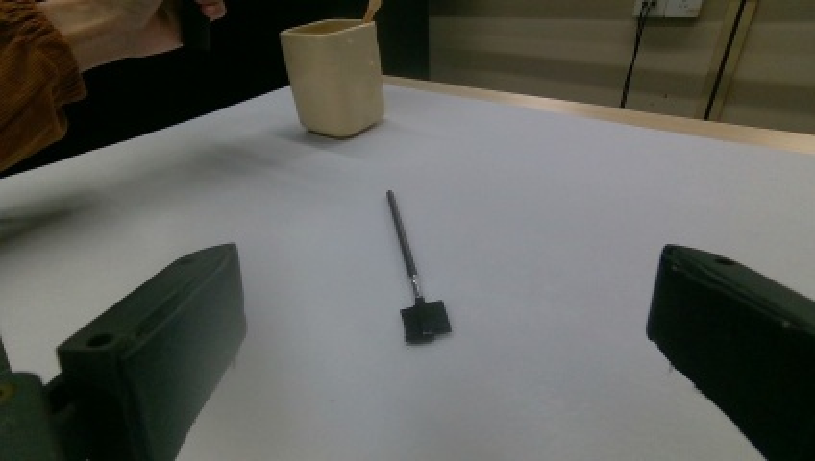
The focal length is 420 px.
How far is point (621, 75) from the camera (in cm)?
136.9
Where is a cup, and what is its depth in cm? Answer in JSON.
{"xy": [329, 47], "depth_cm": 40.5}
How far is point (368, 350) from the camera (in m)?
0.221
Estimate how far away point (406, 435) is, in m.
0.181
